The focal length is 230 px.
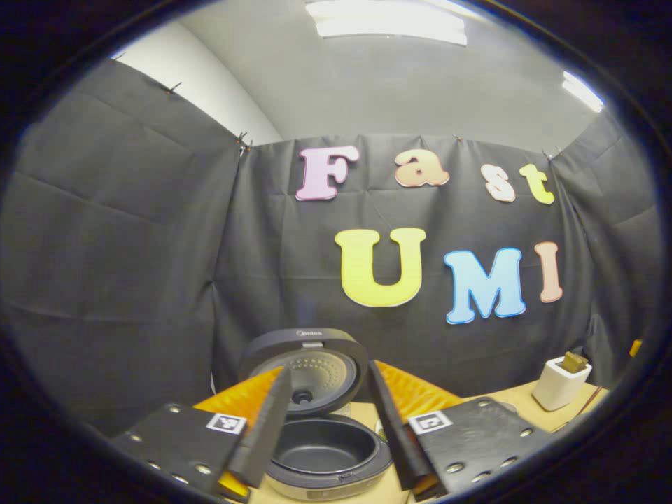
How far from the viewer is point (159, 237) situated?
2.116 ft

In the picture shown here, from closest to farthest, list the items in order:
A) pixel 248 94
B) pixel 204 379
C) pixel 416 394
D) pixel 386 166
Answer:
pixel 416 394 → pixel 204 379 → pixel 386 166 → pixel 248 94

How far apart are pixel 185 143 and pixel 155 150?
19.8 cm

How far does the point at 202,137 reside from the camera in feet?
2.802

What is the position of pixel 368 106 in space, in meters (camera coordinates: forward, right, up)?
(2.031, 0.388, 1.901)

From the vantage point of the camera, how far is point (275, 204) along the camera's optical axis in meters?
0.996

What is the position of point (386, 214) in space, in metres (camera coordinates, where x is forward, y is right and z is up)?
(0.902, 0.209, 0.177)

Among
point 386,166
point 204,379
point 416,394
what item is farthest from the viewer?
point 386,166

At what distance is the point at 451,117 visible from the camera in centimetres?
186.6

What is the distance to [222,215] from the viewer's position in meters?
0.991

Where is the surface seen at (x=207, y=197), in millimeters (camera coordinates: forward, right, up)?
(910, -610, 296)

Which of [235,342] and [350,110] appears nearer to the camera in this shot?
[235,342]

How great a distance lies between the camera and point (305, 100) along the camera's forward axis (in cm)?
203.4

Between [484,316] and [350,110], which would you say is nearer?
[484,316]

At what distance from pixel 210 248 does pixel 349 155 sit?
2.787 feet

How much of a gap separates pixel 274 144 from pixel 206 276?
3.036ft

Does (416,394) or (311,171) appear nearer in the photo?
(416,394)

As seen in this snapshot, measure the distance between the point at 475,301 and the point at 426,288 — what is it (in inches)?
8.66

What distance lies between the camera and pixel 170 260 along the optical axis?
0.686m

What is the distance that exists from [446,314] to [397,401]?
778mm

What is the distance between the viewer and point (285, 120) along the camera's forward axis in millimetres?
2433

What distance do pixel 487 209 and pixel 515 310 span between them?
51.7 cm

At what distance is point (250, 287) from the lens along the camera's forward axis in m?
0.871
